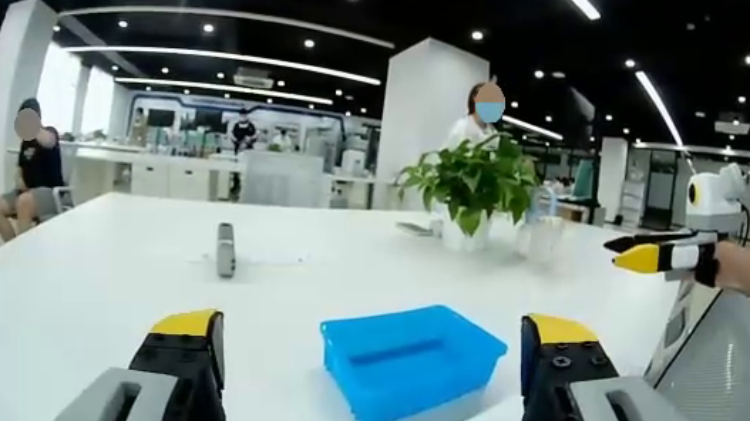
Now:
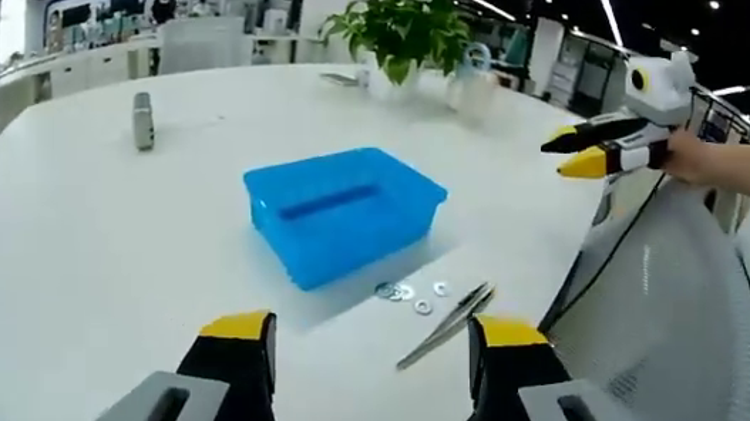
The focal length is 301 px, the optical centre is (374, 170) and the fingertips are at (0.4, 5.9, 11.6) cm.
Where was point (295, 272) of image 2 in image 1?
[359, 411]
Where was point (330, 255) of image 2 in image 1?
[393, 399]
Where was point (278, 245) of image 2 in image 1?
[345, 387]
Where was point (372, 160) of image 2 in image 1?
[440, 316]
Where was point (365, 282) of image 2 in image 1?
out of view
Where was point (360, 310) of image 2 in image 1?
out of view
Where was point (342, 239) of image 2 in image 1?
[405, 389]
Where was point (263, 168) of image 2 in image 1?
[340, 320]
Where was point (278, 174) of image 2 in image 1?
[353, 325]
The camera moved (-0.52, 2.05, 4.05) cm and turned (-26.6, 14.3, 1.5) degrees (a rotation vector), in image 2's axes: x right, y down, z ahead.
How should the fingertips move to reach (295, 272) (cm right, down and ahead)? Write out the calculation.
In image 1: (359, 411)
Lens distortion: too large to triangulate
Depth ~ 21.5 cm
Right of the camera ~ -6.1 cm
Down from the camera ~ 7.7 cm
From the fingertips = (right, down, depth) - fingertips = (-6.1, 7.7, 21.5) - (0.4, 5.9, 11.6) = (-6.5, 1.8, 9.9) cm
Between the fingers? no
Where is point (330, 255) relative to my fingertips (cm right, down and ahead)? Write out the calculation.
In image 1: (393, 399)
Lens distortion: too large to triangulate
Depth ~ 22.0 cm
Right of the camera ~ -3.3 cm
Down from the camera ~ 6.4 cm
From the fingertips = (right, down, depth) - fingertips = (-3.3, 6.4, 22.0) - (0.4, 5.9, 11.6) = (-3.7, 0.5, 10.4) cm
Between the fingers? no
